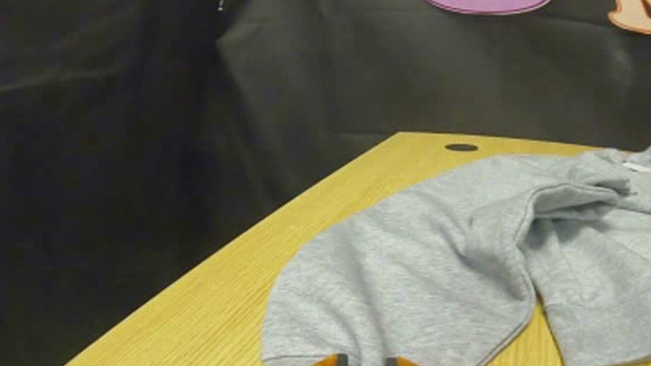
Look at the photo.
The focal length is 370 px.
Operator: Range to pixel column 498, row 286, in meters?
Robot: 0.194 m, roughly.
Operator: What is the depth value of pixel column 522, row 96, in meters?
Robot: Estimated at 0.592 m.
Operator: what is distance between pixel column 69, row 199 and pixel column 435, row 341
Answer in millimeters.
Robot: Straight line: 533 mm.
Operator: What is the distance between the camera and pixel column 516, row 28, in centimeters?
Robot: Estimated at 54.1 cm.
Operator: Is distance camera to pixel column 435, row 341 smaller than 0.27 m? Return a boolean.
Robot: True
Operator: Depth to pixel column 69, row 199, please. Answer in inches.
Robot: I'd estimate 17.9 in.
